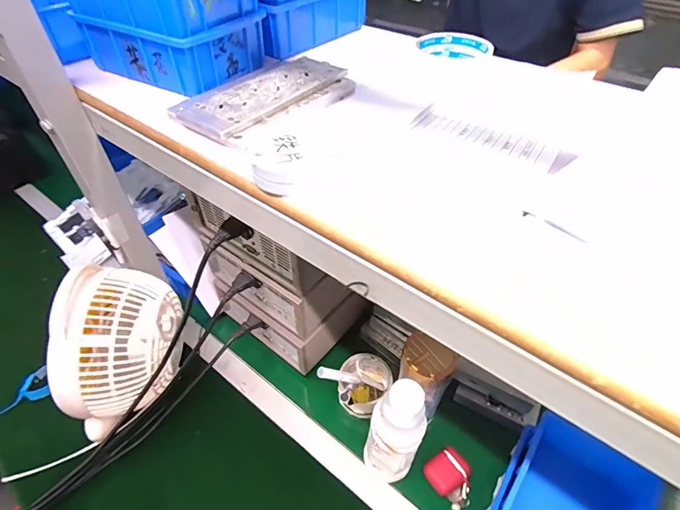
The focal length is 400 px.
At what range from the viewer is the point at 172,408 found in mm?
607

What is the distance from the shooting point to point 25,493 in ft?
1.892

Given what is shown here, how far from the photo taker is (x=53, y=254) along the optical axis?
914 millimetres

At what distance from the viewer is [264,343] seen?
67.9 centimetres

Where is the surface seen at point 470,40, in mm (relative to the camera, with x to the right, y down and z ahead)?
(151, -248, 457)

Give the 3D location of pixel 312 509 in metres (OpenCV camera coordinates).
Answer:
(-0.041, 0.385, 0.599)

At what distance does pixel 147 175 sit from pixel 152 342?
60.9cm

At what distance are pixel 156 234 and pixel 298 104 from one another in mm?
475

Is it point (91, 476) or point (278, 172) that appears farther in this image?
point (91, 476)

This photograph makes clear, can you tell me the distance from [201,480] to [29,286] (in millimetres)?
670

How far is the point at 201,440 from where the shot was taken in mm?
610

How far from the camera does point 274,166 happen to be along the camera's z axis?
1.022ft

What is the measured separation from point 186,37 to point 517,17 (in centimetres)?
84.8

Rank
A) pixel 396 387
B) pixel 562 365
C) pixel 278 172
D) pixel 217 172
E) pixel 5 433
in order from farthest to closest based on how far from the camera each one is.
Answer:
pixel 5 433
pixel 396 387
pixel 217 172
pixel 278 172
pixel 562 365

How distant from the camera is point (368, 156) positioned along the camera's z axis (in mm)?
358

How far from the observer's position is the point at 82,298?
503mm

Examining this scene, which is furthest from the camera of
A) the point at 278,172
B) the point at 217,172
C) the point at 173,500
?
the point at 173,500

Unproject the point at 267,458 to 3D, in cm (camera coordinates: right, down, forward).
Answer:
(-11.4, 32.0, 62.3)

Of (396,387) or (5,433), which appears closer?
(396,387)

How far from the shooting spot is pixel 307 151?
32.9 cm

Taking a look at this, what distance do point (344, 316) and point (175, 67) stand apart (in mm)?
443

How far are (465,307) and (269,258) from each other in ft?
1.063

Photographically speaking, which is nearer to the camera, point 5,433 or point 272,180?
point 272,180
